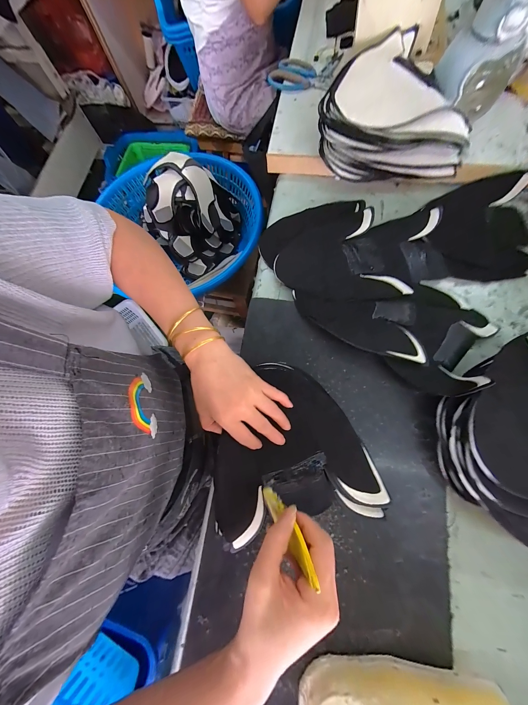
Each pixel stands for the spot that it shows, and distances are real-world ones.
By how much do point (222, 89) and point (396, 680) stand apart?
130.2 cm

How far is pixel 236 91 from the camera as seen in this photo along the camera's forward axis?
0.753 m

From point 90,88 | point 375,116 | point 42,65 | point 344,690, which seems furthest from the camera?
point 90,88

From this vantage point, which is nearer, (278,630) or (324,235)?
(278,630)

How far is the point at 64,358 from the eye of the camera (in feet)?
0.586

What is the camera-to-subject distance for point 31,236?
19.0 cm

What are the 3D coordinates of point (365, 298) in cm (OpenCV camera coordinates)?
(16.3, -8.6, 37.4)

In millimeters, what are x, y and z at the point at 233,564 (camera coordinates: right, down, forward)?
(-37, 263, 290)

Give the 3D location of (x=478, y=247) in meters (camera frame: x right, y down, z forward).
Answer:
(0.390, -0.192, 0.424)

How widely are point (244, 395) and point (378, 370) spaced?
21.2 cm

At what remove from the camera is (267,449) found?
0.307 meters

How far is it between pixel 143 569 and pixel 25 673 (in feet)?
0.915

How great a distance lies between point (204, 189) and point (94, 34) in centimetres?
180.1

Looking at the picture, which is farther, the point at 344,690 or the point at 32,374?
the point at 344,690

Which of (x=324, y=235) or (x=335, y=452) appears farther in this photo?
(x=324, y=235)

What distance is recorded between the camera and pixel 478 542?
1.012 feet

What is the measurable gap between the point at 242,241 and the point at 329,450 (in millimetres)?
720

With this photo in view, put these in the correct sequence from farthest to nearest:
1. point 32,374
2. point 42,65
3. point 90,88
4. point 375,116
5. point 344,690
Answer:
point 90,88 > point 42,65 > point 375,116 > point 344,690 > point 32,374

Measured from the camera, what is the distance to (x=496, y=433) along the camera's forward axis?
261 mm

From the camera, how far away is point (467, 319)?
37.1 cm

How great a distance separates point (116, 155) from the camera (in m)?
1.509

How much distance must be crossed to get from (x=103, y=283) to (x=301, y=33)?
2.878 ft

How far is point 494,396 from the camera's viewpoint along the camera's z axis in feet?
0.901
